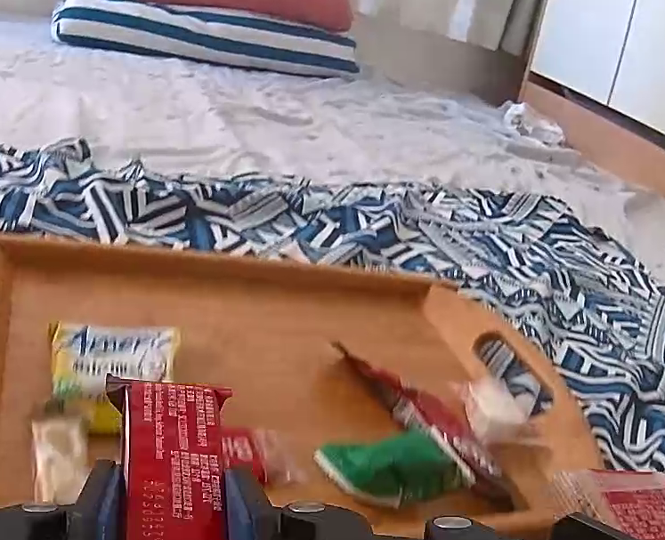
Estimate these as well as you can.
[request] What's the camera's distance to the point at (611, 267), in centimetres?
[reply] 79.5
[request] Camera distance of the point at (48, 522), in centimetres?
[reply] 8.9
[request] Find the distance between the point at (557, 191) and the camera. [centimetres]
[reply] 104.6
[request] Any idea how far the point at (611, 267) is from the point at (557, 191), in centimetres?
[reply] 27.9
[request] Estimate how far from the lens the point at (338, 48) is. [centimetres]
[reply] 141.7
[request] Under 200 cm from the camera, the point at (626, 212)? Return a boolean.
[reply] True
